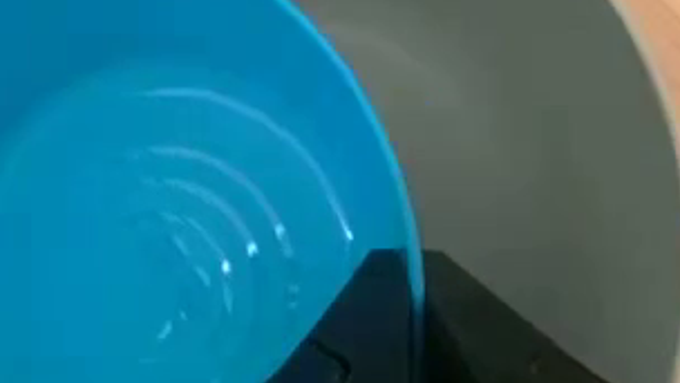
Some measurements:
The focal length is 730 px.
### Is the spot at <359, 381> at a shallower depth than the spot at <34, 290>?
Yep

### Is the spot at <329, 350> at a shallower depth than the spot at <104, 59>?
Yep

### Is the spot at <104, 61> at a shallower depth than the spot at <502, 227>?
Yep

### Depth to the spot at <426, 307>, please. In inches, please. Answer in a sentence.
The photo places the spot at <426, 307> at a depth of 3.4 inches.

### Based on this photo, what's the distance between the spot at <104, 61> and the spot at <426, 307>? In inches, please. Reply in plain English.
Straight-line distance, the spot at <104, 61> to the spot at <426, 307>: 3.3 inches.

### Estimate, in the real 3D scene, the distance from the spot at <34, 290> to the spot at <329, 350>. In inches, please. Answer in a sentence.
The estimated distance from the spot at <329, 350> to the spot at <34, 290> is 3.6 inches.

